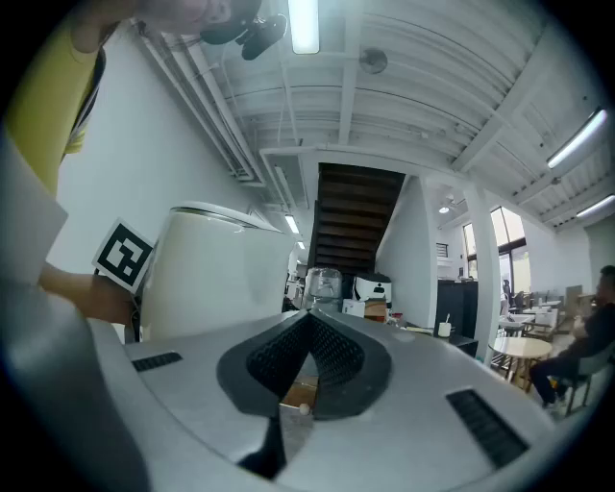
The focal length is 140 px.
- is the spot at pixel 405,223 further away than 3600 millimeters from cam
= Nope
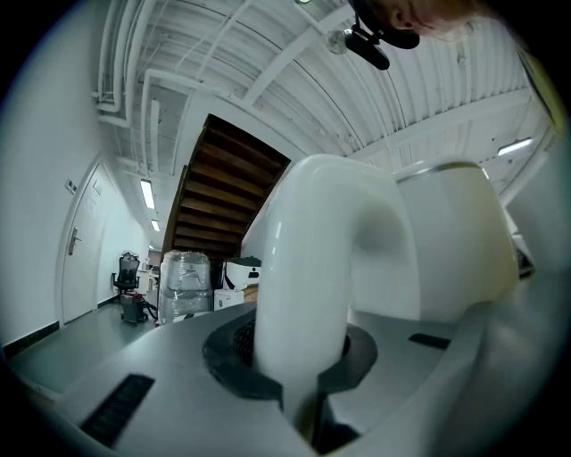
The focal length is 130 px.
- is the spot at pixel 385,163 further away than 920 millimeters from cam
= Yep
